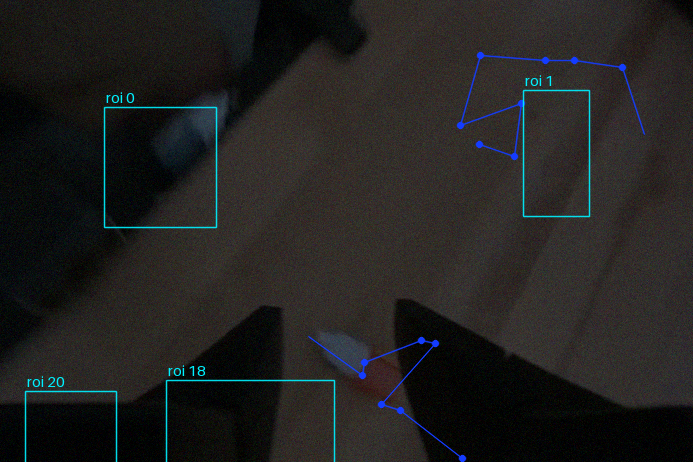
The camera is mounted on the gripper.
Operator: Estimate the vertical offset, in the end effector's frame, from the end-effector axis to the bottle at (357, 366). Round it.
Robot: down 3 inches
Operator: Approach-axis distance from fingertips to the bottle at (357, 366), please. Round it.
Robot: 3 inches
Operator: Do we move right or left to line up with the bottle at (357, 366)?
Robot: right
